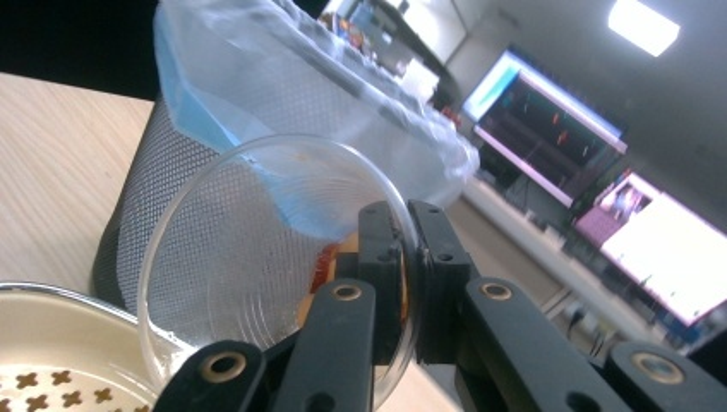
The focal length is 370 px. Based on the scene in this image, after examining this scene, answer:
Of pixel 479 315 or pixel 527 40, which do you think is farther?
pixel 527 40

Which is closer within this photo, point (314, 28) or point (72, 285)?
point (314, 28)

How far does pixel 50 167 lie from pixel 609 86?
421.0 cm

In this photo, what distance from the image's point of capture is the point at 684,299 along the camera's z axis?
4.926ft

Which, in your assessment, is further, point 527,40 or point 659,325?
point 527,40

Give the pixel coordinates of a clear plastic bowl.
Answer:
(266, 258)

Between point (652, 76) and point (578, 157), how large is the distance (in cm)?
249.1

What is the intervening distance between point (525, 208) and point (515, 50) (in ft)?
9.102

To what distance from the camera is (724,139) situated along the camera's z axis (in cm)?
316.6

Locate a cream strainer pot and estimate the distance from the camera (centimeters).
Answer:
(52, 342), 16.1 centimeters

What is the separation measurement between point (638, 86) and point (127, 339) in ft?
14.116

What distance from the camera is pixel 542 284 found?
144.5 centimetres

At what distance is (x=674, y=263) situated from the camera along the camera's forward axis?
1.513 metres

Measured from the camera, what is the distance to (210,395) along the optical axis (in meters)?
0.050

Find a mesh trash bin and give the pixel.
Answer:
(168,194)

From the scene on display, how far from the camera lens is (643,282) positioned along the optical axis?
1.569 m

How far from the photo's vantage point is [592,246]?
167.3 cm

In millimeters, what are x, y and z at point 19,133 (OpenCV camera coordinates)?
(-365, -77, 395)

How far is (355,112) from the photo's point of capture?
0.179 metres

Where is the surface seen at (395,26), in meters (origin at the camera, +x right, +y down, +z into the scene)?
(0.381, -2.107, 4.376)
